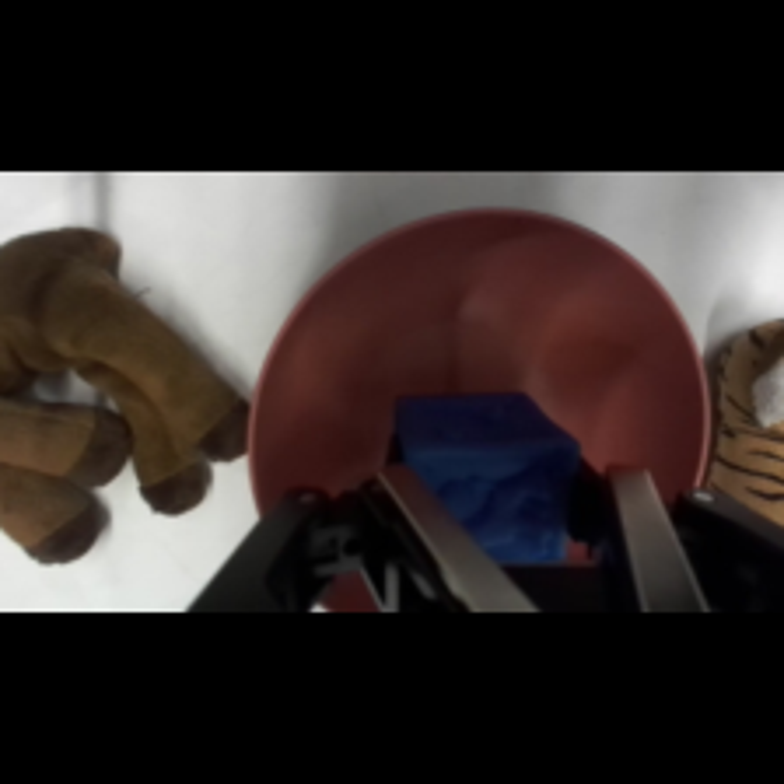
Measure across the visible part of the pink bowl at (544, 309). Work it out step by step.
True span ~ 15.8 cm
Opposite edges: (268, 363), (695, 352)
Apparent span = sqrt((695 - 268)**2 + (363 - 352)**2) = 427 px
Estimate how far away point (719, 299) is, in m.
0.215
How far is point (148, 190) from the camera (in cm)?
18.3
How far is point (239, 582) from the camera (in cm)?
8.1
